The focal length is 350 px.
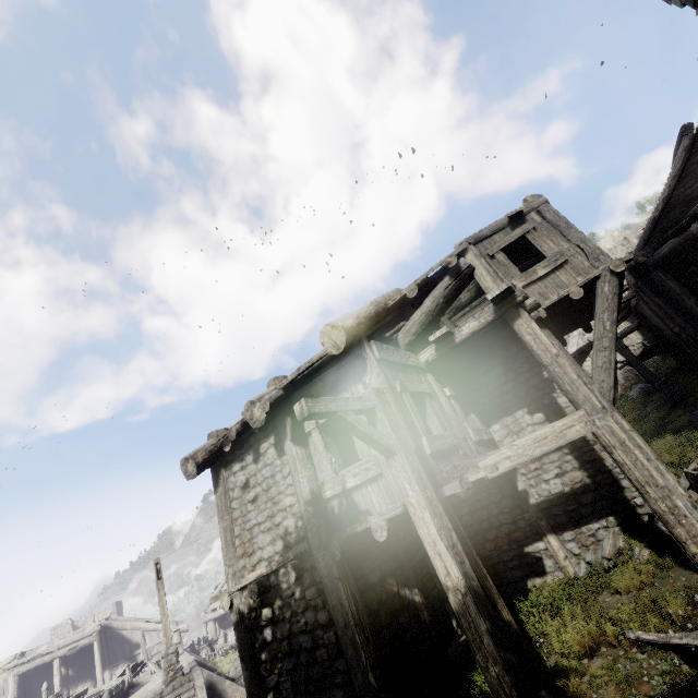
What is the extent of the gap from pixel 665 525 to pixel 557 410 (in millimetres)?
3294

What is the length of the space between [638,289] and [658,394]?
30.2 ft

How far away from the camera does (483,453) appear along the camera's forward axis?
8.10m

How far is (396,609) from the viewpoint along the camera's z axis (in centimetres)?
641

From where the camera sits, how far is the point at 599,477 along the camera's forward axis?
787 centimetres

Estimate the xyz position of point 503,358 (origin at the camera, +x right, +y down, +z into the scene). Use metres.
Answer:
(4.21, 0.25, 9.52)

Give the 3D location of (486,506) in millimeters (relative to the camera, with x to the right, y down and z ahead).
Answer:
(3620, 4135, 9156)

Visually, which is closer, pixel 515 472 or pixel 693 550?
pixel 693 550

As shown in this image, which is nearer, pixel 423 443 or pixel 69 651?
pixel 423 443

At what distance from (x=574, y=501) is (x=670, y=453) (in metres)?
5.78

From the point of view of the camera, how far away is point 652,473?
5.73m

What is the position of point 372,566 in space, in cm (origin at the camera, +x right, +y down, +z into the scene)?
(44, 407, 652)

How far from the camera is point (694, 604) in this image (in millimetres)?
4789

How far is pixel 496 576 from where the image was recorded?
8.79 m

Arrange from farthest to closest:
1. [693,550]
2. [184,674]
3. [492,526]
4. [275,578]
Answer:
[184,674]
[492,526]
[275,578]
[693,550]

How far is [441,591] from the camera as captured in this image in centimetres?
799

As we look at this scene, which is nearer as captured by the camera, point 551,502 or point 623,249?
point 551,502

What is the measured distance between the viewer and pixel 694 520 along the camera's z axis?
17.7 ft

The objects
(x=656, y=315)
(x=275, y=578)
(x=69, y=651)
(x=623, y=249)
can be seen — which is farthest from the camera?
(x=623, y=249)

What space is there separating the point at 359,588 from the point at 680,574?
5.18 meters

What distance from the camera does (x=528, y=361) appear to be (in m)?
9.14

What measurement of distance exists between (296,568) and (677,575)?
20.6ft

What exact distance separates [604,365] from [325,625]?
804cm
